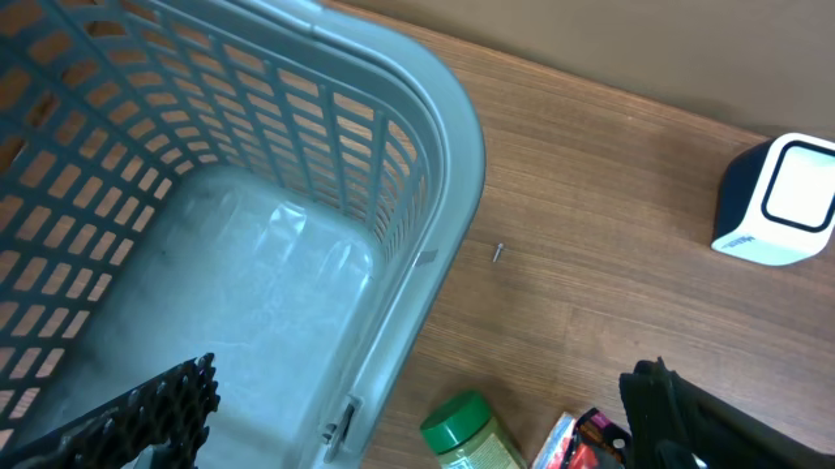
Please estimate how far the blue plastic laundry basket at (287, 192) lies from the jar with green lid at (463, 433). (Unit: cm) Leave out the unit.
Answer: 28.3
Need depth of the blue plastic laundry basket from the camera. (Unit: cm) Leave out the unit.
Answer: 43.1
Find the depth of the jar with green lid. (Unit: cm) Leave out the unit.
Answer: 36.1
